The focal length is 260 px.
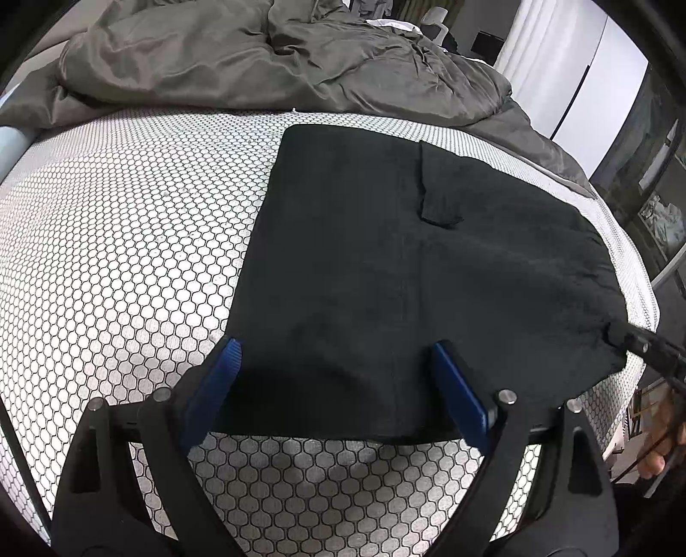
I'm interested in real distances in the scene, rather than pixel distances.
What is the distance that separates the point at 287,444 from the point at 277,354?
0.156 feet

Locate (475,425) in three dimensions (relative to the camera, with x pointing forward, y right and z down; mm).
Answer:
(62, 42, 46)

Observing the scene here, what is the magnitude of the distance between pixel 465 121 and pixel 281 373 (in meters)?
0.56

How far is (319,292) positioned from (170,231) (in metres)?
0.13

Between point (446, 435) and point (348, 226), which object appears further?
point (348, 226)

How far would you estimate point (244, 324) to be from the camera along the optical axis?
0.409 ft

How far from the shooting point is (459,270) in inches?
6.11

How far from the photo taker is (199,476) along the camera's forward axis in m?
0.09

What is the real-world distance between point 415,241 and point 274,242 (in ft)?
0.28

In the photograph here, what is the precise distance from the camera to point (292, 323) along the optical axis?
0.13 metres

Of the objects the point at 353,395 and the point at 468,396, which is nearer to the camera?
the point at 468,396

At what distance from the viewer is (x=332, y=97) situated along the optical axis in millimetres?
366

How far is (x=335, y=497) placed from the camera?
9.6 centimetres

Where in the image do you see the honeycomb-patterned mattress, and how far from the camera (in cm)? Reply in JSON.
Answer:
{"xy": [129, 240], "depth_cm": 15.9}

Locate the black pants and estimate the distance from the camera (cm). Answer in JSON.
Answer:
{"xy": [386, 266], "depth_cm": 14.8}

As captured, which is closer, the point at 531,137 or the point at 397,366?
the point at 397,366

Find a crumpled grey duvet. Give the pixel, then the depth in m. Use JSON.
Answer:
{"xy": [266, 64], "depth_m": 0.320}

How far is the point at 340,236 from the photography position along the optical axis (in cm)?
15.7

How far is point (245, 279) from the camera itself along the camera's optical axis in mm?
139

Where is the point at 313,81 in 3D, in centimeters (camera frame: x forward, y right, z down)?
(35.0, -3.5, -31.3)
